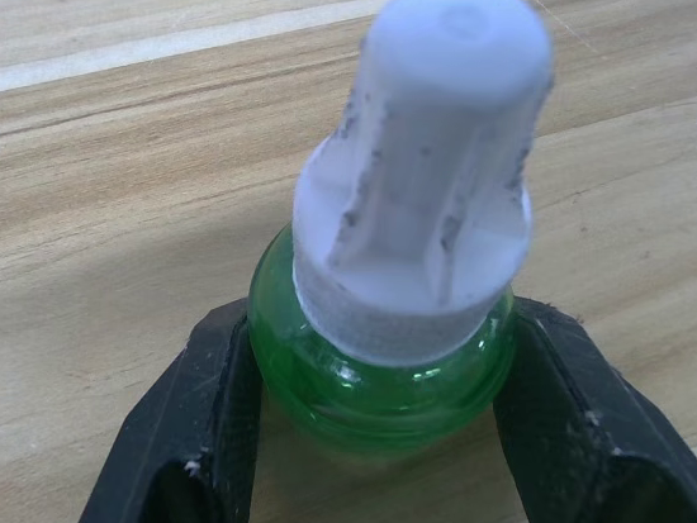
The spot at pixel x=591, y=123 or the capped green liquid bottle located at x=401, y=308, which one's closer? The capped green liquid bottle located at x=401, y=308.
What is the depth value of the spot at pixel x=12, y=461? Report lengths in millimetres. About 91 millimetres.
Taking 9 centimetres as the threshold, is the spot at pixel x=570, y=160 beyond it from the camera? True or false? True.
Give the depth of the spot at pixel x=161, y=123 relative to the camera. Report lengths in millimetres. About 129 millimetres.
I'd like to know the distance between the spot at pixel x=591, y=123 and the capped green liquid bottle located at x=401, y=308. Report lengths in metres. About 0.115 metres.
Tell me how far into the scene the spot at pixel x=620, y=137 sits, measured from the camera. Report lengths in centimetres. About 14.1 centimetres.
